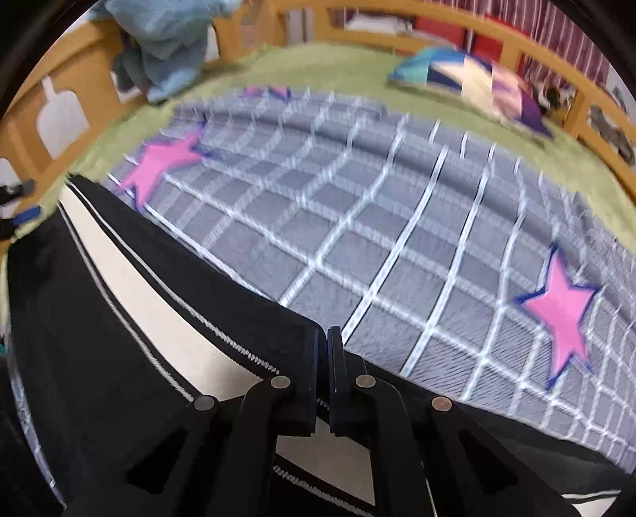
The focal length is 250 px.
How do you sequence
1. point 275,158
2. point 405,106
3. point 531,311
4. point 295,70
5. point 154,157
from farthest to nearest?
point 295,70 > point 405,106 > point 154,157 > point 275,158 > point 531,311

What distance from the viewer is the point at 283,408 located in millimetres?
66

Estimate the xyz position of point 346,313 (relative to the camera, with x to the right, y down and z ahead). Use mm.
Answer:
(14, 26, 148)

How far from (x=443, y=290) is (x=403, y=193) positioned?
9.1cm

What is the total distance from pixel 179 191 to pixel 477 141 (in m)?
0.392

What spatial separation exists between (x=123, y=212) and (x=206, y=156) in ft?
0.387

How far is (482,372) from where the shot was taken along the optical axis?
120 mm

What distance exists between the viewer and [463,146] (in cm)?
24.7

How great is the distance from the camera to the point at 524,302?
14.1 centimetres

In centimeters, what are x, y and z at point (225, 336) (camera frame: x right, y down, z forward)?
(-5.7, 3.9, 13.2)

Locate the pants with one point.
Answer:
[99, 338]

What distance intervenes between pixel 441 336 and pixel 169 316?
17.5cm

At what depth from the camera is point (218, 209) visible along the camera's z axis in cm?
19.4

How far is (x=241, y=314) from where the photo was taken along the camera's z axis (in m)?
0.141

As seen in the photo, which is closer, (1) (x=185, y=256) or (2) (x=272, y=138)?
(1) (x=185, y=256)

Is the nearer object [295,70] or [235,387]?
[235,387]

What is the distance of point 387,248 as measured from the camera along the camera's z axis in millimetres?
168

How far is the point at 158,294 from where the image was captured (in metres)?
0.145
